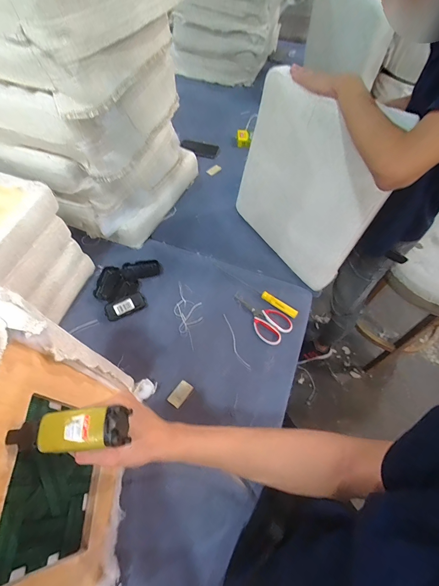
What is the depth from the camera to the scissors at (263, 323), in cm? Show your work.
Edge pixels: (237, 294), (287, 334)
Physical span across the view ~ 18.5 cm
Span in pixels = sqrt((287 - 237)**2 + (334 - 294)**2) = 64 px
Focal length ~ 300 px
Distance from the camera = focal length * physical span / span in pixels = 300 * 18.5 / 64 = 86.7 cm
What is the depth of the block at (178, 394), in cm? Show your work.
Edge pixels: (189, 383), (171, 405)
Physical span across the view ~ 7.1 cm
Span in pixels = sqrt((189 - 171)**2 + (405 - 383)**2) = 28 px
Distance from the camera = focal length * physical span / span in pixels = 300 * 7.1 / 28 = 76.1 cm
